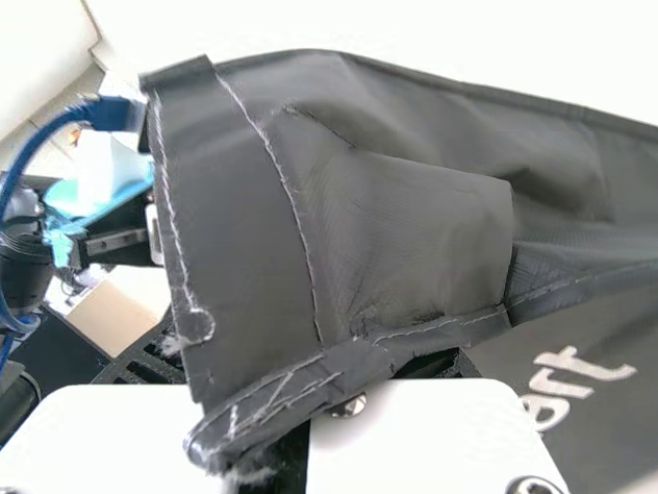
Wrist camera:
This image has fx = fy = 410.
Say which is nearer to the lens: the spot at pixel [17, 90] or the spot at pixel [218, 25].
the spot at pixel [218, 25]
How far from the camera would you say the spot at pixel [69, 89] is?
1790 mm
The spot at pixel [81, 39] nearer to the lens than the spot at pixel [632, 89]?
no
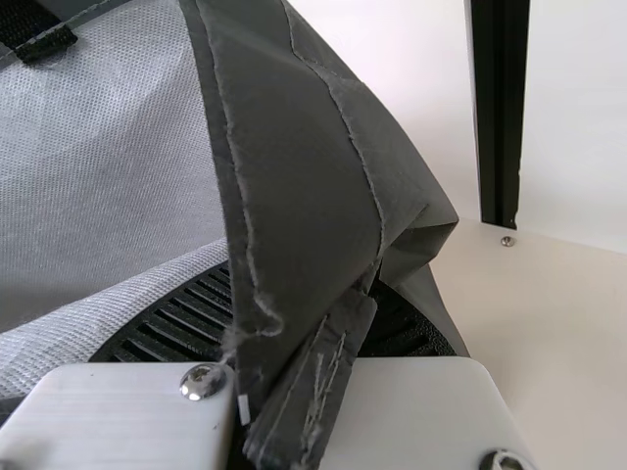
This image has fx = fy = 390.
Say which is nearer to the lens: the spot at pixel [501, 175] or the spot at pixel [559, 20].
the spot at pixel [559, 20]
How far from the camera would you say the spot at pixel [537, 23] is?
264 mm
The spot at pixel [467, 47] nearer to the lens than the spot at pixel [511, 245]?
yes
